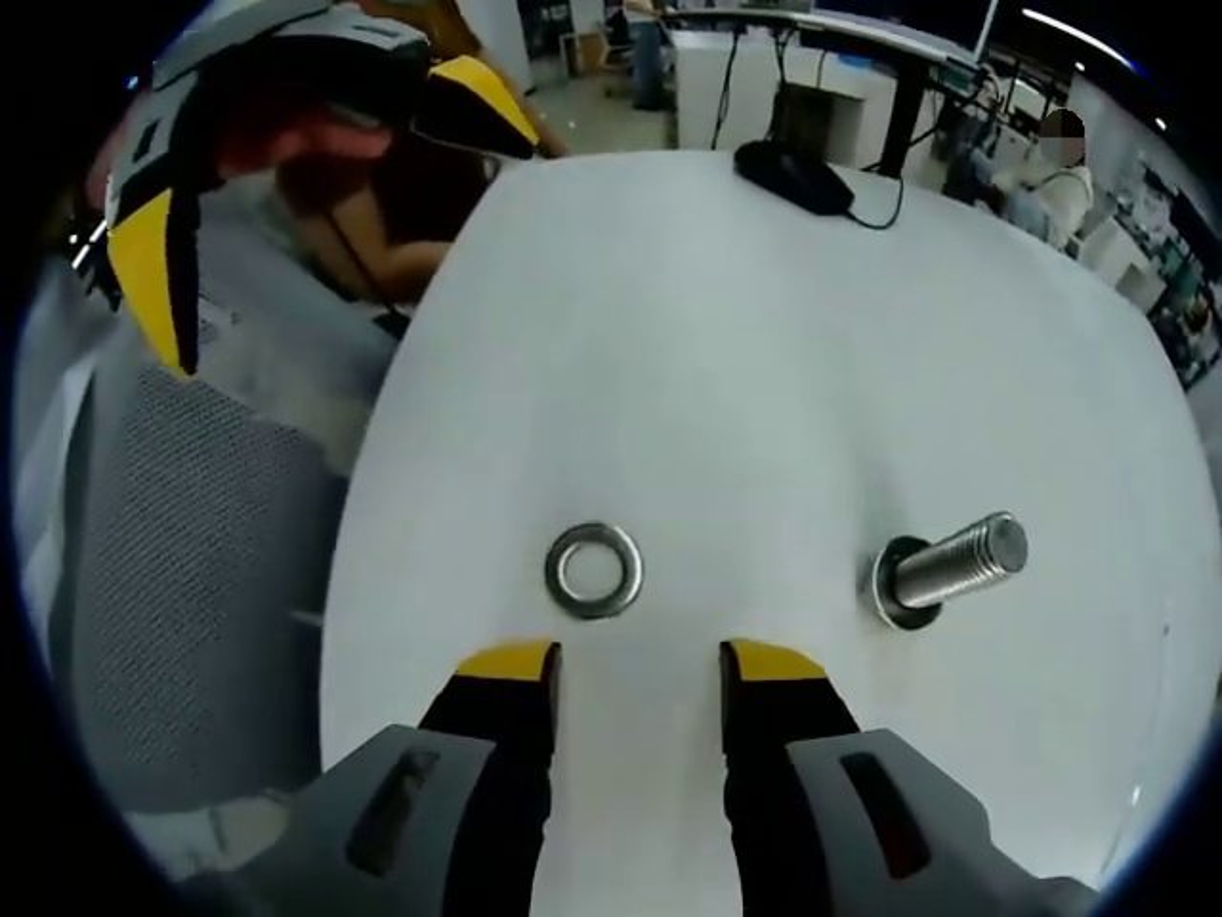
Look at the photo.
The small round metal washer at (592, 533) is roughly 3.6 centimeters across.
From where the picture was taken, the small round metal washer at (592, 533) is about 15.0 centimeters away.
